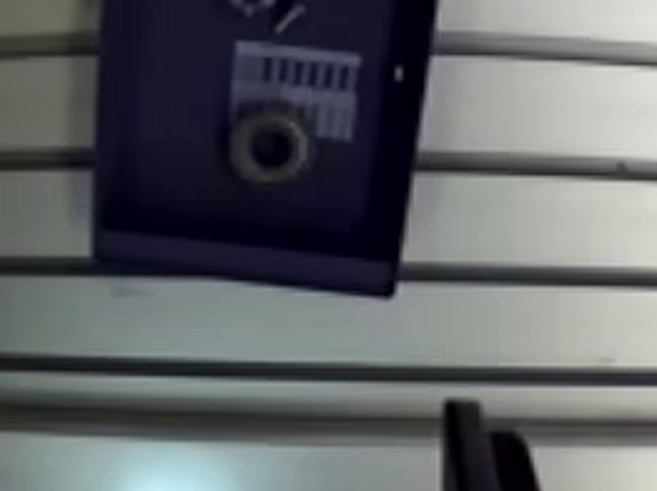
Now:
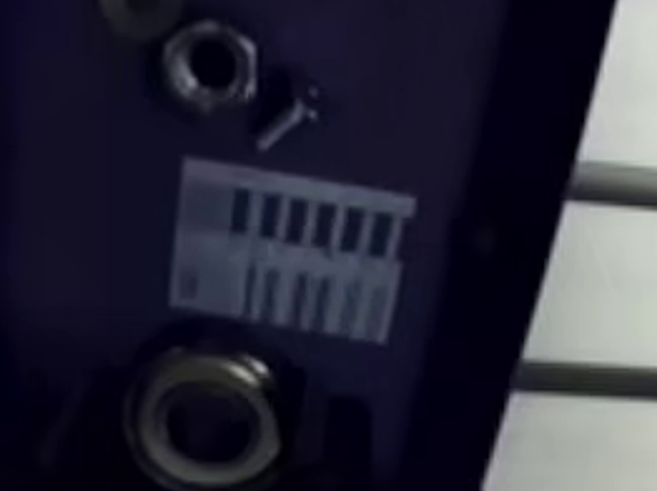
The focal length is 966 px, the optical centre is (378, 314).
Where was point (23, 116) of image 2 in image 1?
[146, 24]
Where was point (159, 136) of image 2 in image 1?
[222, 29]
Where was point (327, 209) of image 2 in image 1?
[314, 65]
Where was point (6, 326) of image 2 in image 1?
[132, 148]
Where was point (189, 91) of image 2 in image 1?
[238, 3]
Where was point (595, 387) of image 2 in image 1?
[480, 169]
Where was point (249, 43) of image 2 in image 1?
out of view
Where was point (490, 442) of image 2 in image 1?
[410, 182]
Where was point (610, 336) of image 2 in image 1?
[483, 134]
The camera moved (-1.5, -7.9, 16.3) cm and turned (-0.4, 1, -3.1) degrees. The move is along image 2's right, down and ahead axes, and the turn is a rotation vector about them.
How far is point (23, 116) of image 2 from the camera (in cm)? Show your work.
In image 1: (146, 24)
Lens distortion: too large to triangulate
Depth by eye ~ 19.6 cm
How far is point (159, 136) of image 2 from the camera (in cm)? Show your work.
In image 1: (222, 29)
Lens distortion: too large to triangulate
Depth by eye ~ 19.8 cm
